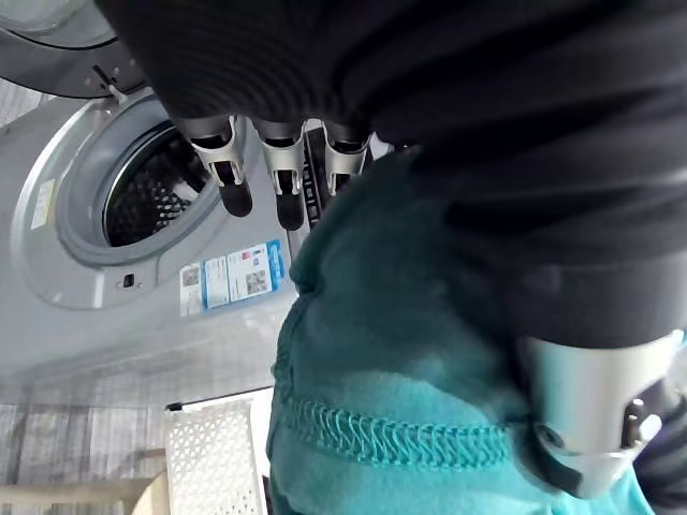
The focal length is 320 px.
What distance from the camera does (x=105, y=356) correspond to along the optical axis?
42.4 centimetres

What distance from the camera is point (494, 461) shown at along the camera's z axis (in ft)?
0.25

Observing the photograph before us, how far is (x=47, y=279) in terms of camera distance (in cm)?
45.0

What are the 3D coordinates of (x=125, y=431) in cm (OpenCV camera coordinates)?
(-47.7, 34.5, 68.8)

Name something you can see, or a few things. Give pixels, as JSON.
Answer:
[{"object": "drum", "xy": [151, 193]}]

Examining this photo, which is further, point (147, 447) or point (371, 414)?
point (147, 447)

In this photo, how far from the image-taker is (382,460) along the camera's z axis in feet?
0.25

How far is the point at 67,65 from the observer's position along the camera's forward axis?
53.3cm

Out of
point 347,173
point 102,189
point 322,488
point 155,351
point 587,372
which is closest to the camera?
point 587,372

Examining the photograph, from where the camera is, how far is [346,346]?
3.52 inches

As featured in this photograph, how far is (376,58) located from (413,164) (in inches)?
0.88

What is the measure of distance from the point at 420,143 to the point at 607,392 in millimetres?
61

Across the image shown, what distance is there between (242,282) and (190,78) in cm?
29.1

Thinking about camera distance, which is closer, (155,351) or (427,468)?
(427,468)

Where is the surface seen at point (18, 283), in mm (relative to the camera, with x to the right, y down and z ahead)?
(-478, 22, 466)

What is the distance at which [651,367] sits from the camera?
0.199ft

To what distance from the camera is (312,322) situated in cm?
10.0

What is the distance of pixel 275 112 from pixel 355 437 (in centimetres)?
8.2
